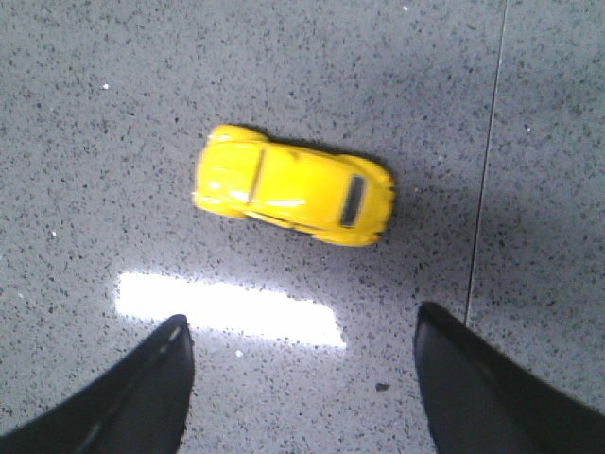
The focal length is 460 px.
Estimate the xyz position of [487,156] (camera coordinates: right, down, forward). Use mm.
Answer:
(101, -32, 252)

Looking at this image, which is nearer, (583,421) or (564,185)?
(583,421)

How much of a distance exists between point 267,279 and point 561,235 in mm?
160

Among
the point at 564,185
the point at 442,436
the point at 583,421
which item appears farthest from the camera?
the point at 564,185

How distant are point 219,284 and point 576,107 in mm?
215

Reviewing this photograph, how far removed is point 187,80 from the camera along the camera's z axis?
26.6cm

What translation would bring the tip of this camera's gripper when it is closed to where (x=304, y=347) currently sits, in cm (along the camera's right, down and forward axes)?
(0.0, 4.1, 14.3)

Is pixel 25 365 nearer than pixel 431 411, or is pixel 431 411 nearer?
pixel 431 411

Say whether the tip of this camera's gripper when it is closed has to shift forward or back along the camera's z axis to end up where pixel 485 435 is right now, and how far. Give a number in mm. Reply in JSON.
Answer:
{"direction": "back", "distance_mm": 39}

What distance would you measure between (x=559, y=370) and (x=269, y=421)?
158 millimetres

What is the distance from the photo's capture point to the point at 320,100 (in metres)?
0.260

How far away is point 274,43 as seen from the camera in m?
0.262

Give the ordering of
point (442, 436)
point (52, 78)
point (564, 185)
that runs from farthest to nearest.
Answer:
point (52, 78), point (564, 185), point (442, 436)

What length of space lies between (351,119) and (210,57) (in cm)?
8.7

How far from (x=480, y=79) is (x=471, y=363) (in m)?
0.206

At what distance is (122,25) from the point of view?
10.60 inches

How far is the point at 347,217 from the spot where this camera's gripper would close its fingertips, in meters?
0.119

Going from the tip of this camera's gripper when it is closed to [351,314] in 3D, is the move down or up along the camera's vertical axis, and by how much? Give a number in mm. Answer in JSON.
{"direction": "down", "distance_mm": 22}

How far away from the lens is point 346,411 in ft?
0.844

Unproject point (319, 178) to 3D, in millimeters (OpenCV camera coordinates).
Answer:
(10, -19, 230)

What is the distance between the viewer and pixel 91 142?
0.270 meters

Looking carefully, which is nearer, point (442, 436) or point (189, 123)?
point (442, 436)

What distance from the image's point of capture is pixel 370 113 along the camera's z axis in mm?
258

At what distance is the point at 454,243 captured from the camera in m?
0.253

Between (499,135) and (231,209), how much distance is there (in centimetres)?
14.8

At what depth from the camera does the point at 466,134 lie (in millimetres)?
253

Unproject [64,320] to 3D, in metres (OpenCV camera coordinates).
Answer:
(-0.136, 0.060, 0.271)
